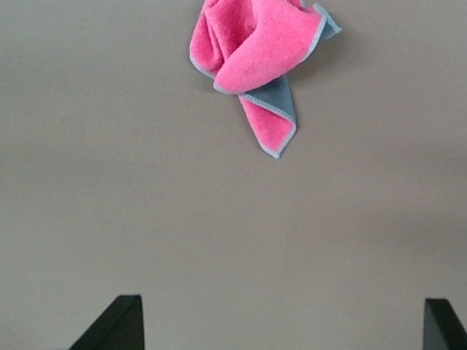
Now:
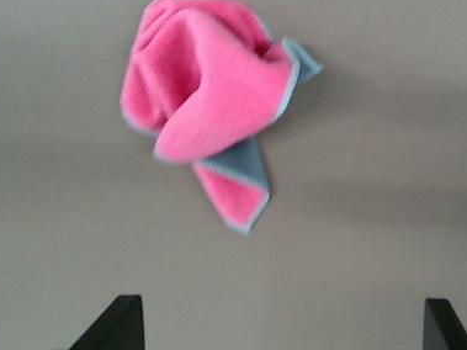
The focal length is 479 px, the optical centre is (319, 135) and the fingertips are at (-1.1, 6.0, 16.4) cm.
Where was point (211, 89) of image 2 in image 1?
[264, 29]
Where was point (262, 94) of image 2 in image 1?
[300, 35]
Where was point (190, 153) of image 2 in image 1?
[242, 83]
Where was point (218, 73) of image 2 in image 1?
[270, 17]
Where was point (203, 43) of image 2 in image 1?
out of view
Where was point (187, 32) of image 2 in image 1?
out of view
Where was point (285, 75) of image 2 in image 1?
[316, 23]
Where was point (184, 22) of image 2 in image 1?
out of view
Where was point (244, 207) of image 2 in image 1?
[276, 137]
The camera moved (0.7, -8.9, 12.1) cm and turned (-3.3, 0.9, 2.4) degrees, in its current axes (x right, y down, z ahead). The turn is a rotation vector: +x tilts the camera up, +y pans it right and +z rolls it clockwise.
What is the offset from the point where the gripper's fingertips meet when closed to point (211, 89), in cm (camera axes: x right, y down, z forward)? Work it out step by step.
Same point in image 1: (264, 29)
Lens distortion: small
Corrected for the turn = (264, 29) rotated by (3.3, -0.9, -2.4) degrees = (250, 2)
Disparity in y = 2 - 89 = -87 px
Pixels from centre = 2 - 135 = -133 px
Depth = (focal length × move down - pixels from centre × move ahead) / disparity = (479 × (-8.9) - (-133) × 12.1) / (-87) = (-4263.1 - (-1609.3)) / (-87) = -2653.8 / (-87) = 30.5 cm
Right of the camera = (x - centre x) × depth / focal length = (211 - 319) × 30.5 / 479 = -6.9 cm
Down from the camera = (y - centre y) × depth / focal length = (89 - 135) × 30.5 / 479 = -2.9 cm
From the fingertips = (right, down, depth) - fingertips = (-6.9, -2.9, 30.5) - (-1.1, 6.0, 16.4) = (-5.8, -8.9, 14.1) cm
Would the fingertips close on that exact spot? no
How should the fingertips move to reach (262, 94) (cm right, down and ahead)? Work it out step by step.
Same point in image 1: (300, 35)
Lens distortion: small
Corrected for the turn = (300, 35) rotated by (3.3, -0.9, -2.4) degrees = (287, 7)
Disparity in y = 7 - 94 = -87 px
Pixels from centre = 7 - 135 = -128 px
Depth = (focal length × move down - pixels from centre × move ahead) / disparity = (479 × (-8.9) - (-128) × 12.1) / (-87) = (-4263.1 - (-1548.8)) / (-87) = -2714.3 / (-87) = 31.2 cm
Right of the camera = (x - centre x) × depth / focal length = (262 - 319) × 31.2 / 479 = -3.7 cm
Down from the camera = (y - centre y) × depth / focal length = (94 - 135) × 31.2 / 479 = -2.7 cm
From the fingertips = (right, down, depth) - fingertips = (-3.7, -2.7, 31.2) - (-1.1, 6.0, 16.4) = (-2.6, -8.7, 14.8) cm
Would the fingertips close on that exact spot? no
